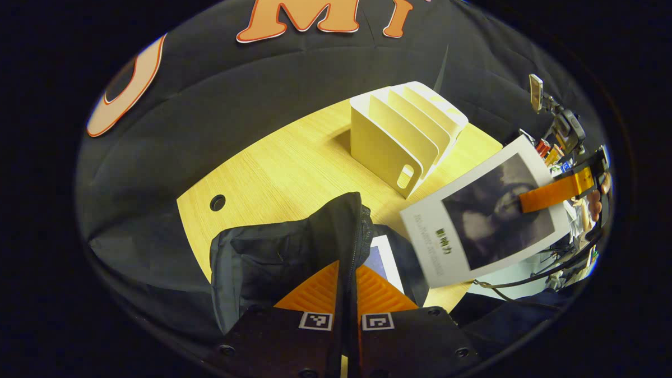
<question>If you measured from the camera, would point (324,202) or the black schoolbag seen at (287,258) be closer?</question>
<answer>black schoolbag seen at (287,258)</answer>
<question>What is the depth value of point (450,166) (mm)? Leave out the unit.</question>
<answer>478</answer>
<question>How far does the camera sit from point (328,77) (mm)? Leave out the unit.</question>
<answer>525</answer>
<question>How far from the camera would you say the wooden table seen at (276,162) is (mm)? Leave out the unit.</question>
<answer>497</answer>
